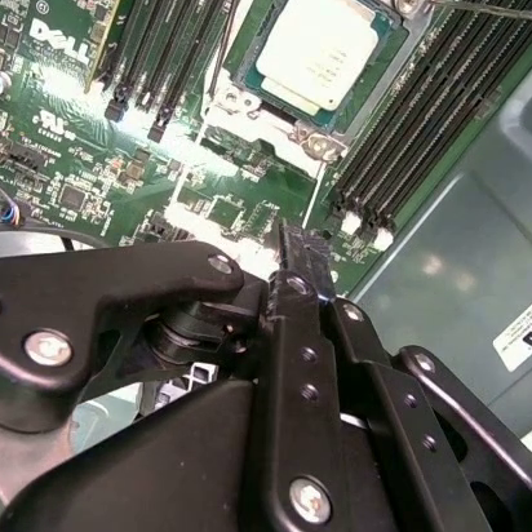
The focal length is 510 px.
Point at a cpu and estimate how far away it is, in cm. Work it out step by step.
Location: (320, 45)
Edge pixels: (274, 23), (360, 72)
Apparent span = √((360 − 274)² + (72 − 23)²) = 99 px
Physical span ≈ 4.3 cm
Depth = focal length × physical span / apparent span = 510 × 4.3 / 99 = 22.2 cm
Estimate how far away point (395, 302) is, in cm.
26.2
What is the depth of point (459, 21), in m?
0.22
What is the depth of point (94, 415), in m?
0.24
